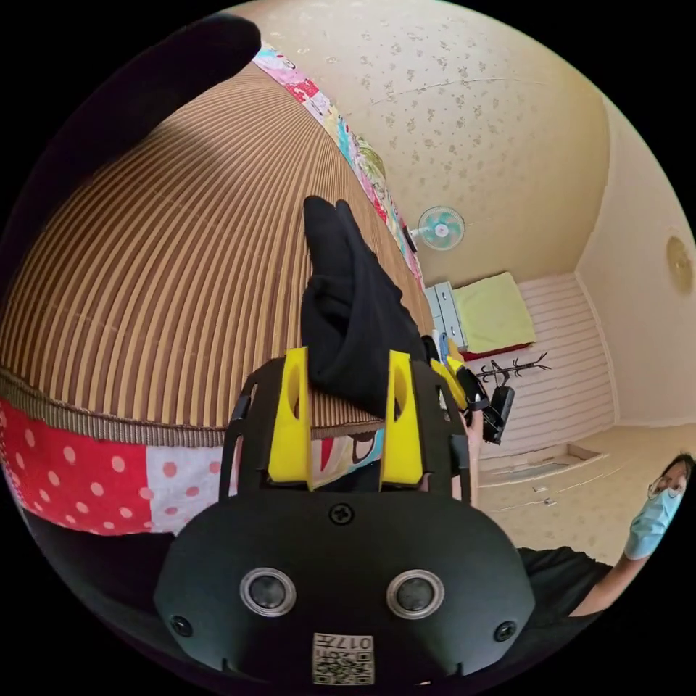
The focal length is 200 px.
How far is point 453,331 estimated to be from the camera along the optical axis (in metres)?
2.151

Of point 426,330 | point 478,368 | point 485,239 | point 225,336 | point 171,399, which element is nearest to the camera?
point 171,399

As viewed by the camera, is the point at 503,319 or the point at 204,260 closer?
the point at 204,260

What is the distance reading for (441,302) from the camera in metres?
2.259

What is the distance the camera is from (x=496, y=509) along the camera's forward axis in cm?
89.7

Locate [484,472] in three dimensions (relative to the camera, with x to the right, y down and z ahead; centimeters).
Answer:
(155.9, 136.4, 185.2)

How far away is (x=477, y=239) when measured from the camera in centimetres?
163.9

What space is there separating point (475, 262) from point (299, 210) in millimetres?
2453

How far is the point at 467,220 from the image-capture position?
144.7 centimetres

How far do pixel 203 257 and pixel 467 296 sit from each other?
2705mm

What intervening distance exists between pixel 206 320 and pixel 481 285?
280.0 cm

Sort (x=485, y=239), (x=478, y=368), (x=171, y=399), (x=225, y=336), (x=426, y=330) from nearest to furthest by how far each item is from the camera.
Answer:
(x=171, y=399) → (x=225, y=336) → (x=426, y=330) → (x=485, y=239) → (x=478, y=368)

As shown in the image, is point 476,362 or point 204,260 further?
point 476,362

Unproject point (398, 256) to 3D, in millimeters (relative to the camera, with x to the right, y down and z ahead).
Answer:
(217, -461, 869)

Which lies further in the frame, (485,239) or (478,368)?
(478,368)

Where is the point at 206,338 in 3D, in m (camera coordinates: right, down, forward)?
(-0.091, -0.011, 0.108)

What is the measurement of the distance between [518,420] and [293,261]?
9.148ft

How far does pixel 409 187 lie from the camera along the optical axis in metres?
1.216

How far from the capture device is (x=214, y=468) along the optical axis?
9.5 cm

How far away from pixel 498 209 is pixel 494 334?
1.350 m

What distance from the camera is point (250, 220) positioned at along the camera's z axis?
0.152 metres

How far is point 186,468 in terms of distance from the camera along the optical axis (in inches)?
3.20

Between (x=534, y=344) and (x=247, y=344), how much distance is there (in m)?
2.928
